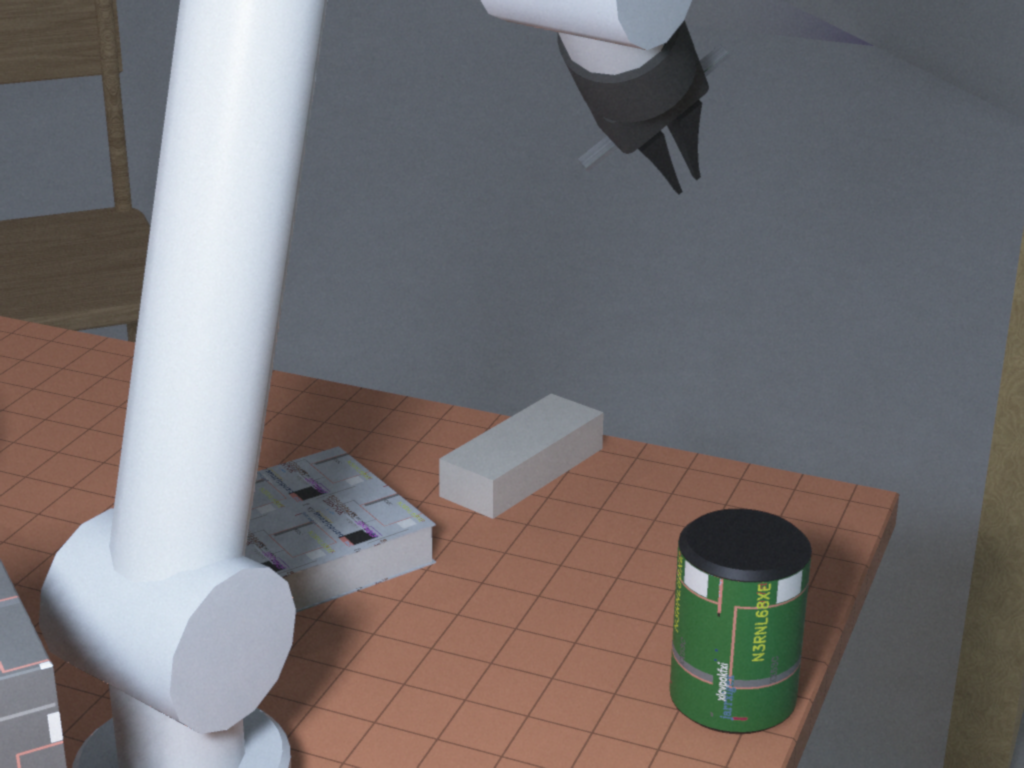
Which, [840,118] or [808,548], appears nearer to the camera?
[808,548]

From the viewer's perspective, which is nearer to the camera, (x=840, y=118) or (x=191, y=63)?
(x=191, y=63)

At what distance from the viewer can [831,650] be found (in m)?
1.070

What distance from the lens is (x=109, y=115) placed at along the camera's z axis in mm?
2824

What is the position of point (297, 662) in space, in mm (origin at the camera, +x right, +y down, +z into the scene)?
(-129, 168, 1053)

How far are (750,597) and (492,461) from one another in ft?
1.011

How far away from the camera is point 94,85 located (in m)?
5.066

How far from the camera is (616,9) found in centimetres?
90.4

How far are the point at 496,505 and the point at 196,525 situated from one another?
0.392 meters

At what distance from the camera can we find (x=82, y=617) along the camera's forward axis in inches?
33.62

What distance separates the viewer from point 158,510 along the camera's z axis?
83.5cm

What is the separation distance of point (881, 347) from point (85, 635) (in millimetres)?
2844

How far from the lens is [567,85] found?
510.4 cm

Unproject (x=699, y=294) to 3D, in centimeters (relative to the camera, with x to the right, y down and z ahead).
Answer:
(40.2, -19.2, 375.7)

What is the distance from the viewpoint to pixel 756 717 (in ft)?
3.234

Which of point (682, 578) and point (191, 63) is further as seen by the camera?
point (682, 578)

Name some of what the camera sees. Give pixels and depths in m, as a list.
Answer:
- block (520, 455): 1.222 m

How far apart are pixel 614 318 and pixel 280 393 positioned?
7.578 ft
